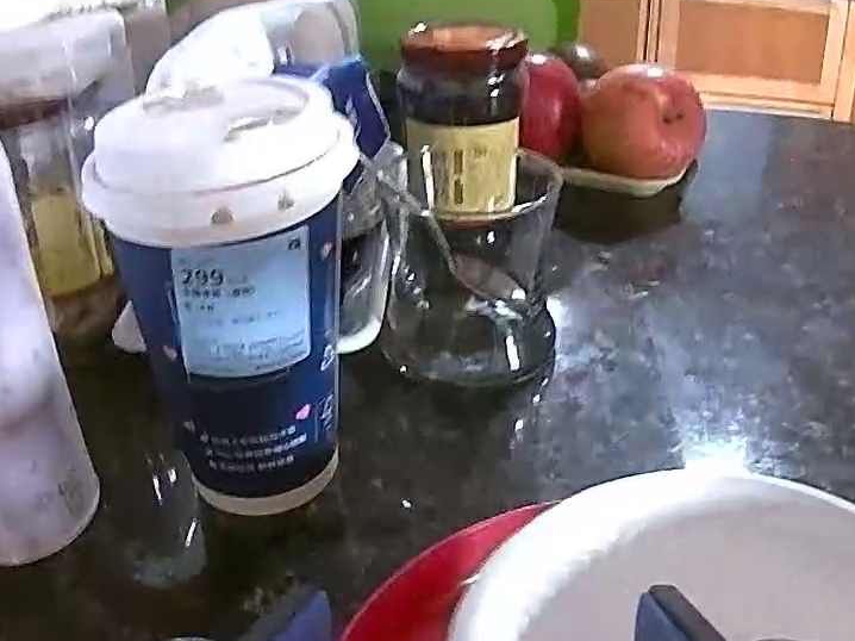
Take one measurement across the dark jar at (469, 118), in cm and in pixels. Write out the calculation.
Actual size ≈ 5.8 cm
Edge pixels: (403, 113), (520, 123)
Apparent size = sqrt((520 - 403)^2 + (123 - 113)^2) = 117 px
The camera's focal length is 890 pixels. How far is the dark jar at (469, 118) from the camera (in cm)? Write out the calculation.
Distance from the camera = focal length * actual size / apparent size = 890 * 5.8 / 117 = 44.1 cm
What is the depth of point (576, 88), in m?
0.561
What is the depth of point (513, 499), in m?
0.341
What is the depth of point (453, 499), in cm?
34.1
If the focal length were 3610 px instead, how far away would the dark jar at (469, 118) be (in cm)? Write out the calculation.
Distance from the camera = focal length * actual size / apparent size = 3610 * 5.8 / 117 = 179.0 cm
